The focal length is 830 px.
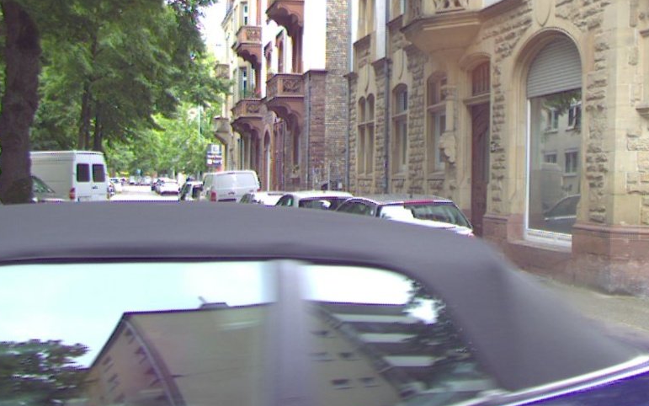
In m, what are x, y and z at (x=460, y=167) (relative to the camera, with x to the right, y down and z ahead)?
(2.80, -0.70, 16.83)

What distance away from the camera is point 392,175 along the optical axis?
20811 mm

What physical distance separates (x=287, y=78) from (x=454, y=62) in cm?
1610

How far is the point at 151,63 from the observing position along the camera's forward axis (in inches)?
1300

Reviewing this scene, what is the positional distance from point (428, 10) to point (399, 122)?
5.39 metres

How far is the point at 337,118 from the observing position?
31.1m

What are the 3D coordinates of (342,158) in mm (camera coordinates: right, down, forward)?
(549, -1295, 25301)

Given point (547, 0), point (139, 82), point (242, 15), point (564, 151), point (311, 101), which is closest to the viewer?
point (547, 0)

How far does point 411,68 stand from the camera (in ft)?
63.2

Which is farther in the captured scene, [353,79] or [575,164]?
[353,79]

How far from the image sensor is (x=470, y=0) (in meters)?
15.6

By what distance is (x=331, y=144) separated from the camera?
31.2 meters

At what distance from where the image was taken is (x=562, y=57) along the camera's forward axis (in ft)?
42.6

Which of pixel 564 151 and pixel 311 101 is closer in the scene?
pixel 564 151

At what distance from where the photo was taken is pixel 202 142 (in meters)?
77.9

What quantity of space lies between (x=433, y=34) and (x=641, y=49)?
19.5 feet

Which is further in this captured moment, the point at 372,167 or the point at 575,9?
the point at 372,167

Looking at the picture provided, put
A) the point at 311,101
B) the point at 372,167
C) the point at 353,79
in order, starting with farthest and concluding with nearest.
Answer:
the point at 311,101 → the point at 353,79 → the point at 372,167

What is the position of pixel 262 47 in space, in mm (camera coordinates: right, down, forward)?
(-3083, -7509, 41550)

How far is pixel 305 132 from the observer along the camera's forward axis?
31.1 m

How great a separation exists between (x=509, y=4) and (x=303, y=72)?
17881mm

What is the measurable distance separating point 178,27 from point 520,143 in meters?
13.1

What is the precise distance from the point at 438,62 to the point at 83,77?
66.7 ft
